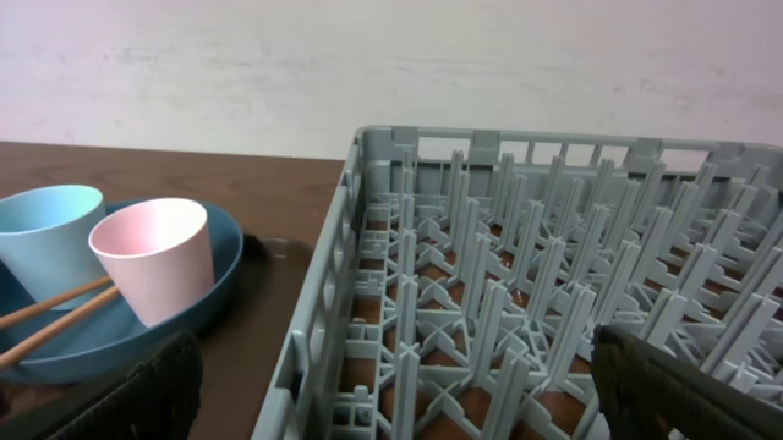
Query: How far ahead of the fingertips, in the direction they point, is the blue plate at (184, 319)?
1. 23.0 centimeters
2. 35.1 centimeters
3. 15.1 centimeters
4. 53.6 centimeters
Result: 3.
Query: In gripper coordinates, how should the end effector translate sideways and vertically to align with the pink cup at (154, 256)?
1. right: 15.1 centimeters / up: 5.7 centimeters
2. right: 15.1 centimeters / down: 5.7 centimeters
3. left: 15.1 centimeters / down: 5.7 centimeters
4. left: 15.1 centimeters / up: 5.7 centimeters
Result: 3.
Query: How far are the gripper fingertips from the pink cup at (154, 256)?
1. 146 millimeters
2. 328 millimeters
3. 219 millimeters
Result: 3.
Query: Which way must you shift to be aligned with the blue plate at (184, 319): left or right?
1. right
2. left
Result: 2.
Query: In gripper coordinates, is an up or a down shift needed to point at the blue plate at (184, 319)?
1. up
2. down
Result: 2.
